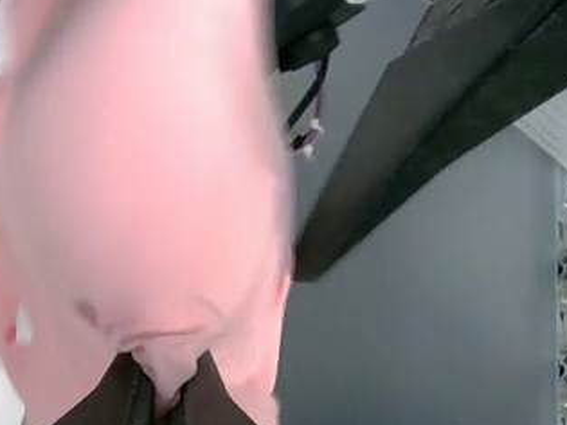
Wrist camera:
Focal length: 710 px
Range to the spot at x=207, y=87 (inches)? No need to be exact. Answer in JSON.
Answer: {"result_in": 5}
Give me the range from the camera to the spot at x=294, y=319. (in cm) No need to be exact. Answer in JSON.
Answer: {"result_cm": 55}
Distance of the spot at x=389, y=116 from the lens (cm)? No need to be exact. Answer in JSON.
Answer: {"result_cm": 16}
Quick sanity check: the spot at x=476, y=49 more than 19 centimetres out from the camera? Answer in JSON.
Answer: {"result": false}
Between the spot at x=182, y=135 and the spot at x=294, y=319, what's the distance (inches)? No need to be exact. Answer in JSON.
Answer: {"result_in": 17}
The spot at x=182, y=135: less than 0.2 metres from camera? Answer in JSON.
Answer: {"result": true}
